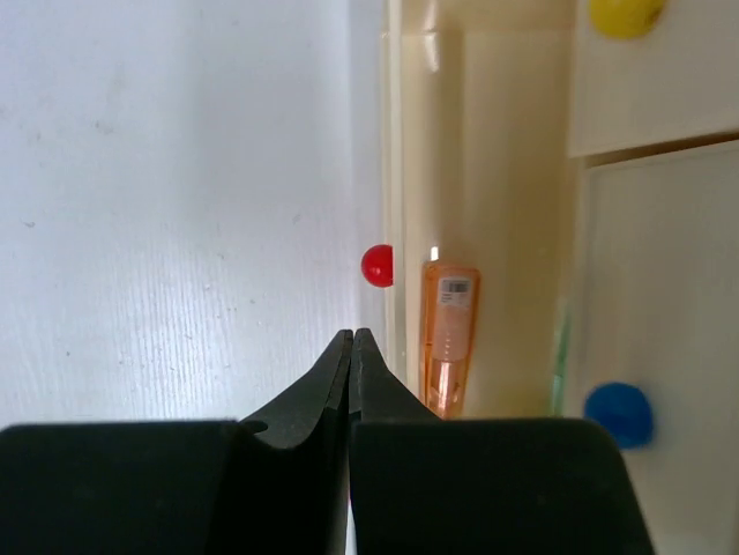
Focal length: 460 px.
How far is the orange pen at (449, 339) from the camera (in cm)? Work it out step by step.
Real size ≈ 2.6 cm
Edge pixels: (422, 338), (473, 341)
Apparent size = √((473 - 422)² + (341 - 338)²) = 51 px
Distance from the camera = focal length · real size / apparent size = 460 · 2.6 / 51 = 23.5 cm
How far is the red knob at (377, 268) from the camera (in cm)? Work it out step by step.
Real size ≈ 1.8 cm
Edge pixels: (377, 245), (377, 287)
Apparent size = 287 - 245 = 42 px
Distance from the camera = focal length · real size / apparent size = 460 · 1.8 / 42 = 19.7 cm
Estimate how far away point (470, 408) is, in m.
0.256
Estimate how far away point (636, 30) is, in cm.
11.1
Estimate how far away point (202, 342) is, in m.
0.248
